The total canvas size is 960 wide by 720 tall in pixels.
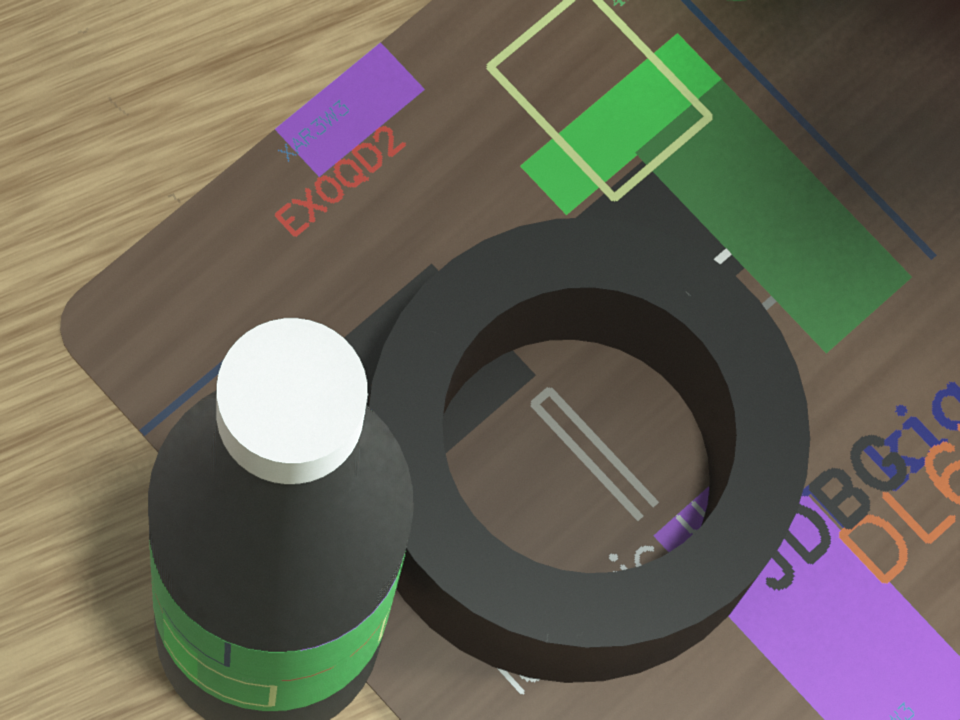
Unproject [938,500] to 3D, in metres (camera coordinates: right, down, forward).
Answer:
(0.125, 0.038, 0.919)

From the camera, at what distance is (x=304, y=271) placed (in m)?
0.923

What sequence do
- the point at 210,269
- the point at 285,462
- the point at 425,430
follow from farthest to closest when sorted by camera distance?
the point at 210,269
the point at 425,430
the point at 285,462

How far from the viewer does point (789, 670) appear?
90.2cm

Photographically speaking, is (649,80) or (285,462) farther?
(649,80)

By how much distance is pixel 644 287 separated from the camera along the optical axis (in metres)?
0.878

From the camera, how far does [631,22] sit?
0.951 m

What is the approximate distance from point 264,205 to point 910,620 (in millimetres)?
209

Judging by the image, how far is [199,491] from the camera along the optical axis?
730 mm

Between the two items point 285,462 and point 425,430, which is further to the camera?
point 425,430

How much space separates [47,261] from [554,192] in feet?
0.461

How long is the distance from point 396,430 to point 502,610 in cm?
5.4

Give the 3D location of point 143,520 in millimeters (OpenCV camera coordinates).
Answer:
(-90, 43, 901)

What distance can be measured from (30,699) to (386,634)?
0.312ft

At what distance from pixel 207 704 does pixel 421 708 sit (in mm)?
61

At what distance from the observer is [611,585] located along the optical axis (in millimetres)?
856

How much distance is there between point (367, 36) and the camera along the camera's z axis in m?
0.945

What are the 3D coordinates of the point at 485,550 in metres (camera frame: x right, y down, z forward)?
(0.001, 0.048, 0.855)

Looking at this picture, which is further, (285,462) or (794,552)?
(794,552)

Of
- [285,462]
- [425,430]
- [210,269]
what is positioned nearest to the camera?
[285,462]

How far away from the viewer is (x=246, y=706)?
0.845m

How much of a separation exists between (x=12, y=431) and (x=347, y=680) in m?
0.126

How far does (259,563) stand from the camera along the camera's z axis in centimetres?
73.2
